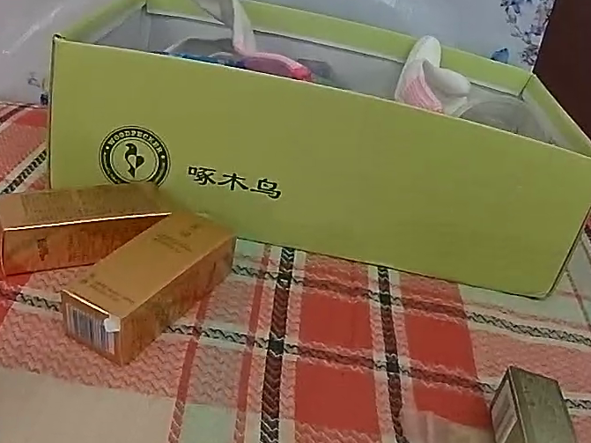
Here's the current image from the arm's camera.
Query: For the brown box seen at (170, 266) to reach the light-green box seen at (312, 166), which vertical direction in the image does it need to move?
Result: Up.
Query: Would a person carrying the light-green box seen at (312, 166) over to the brown box seen at (170, 266) have to move it toward the right or the left side of the photo?
Result: Left.
Query: Would the brown box seen at (170, 266) be narrow enough for fingers opened to 2 centimetres?
Result: No.
